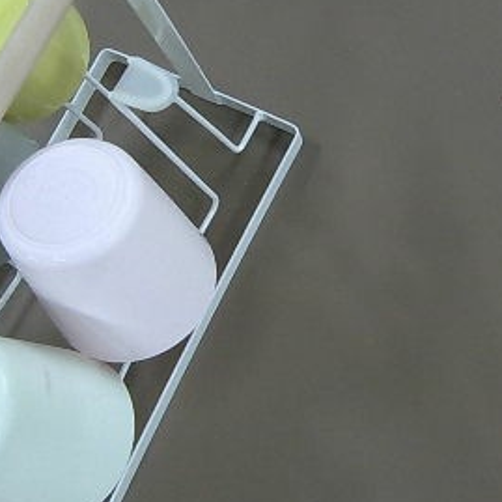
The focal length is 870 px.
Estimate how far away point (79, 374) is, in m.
0.349
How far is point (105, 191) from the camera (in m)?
0.324
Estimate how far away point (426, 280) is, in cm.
46.9
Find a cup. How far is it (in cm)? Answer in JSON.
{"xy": [114, 264], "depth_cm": 32.6}
